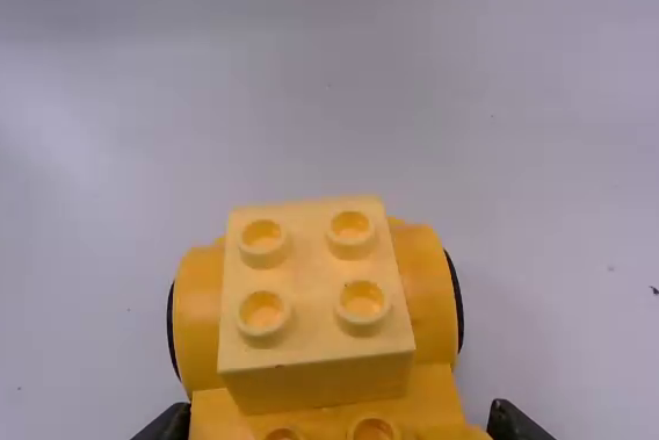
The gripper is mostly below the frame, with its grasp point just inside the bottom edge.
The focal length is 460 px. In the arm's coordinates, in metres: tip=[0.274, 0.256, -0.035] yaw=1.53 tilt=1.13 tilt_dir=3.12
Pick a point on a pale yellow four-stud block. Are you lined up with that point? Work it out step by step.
Pale yellow four-stud block: at (314, 282)
Where the gripper would land if it went straight down: (344, 428)
Error right in the picture ≈ -0.004 m
Error up in the picture ≈ 0.014 m
Picture right, in the arm's axes = (cos(yaw), sin(yaw)) = (cos(1.53), sin(1.53)) = (0.041, 0.999)
Picture up, in the arm's axes = (-sin(yaw), cos(yaw)) = (-0.999, 0.041)
Move = error right × picture right + error up × picture up = -0.004 × (0.041, 0.999) + 0.014 × (-0.999, 0.041) = (-0.014, -0.003) m
New position = tip + move = (0.274, 0.256) + (-0.014, -0.003) = (0.260, 0.253) m
Distance to move = √((-0.014)² + (-0.003)²) = 0.014 m
Lined up (within 0.02 m)? 0.014 < 0.02, so yes
